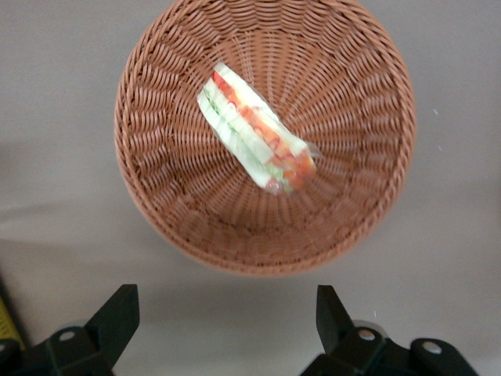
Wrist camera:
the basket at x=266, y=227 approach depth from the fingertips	20.2 centimeters
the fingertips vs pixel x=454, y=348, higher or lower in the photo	higher
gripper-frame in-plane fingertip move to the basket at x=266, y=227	right: 3.0 centimeters, then down: 2.4 centimeters
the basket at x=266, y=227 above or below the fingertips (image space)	above
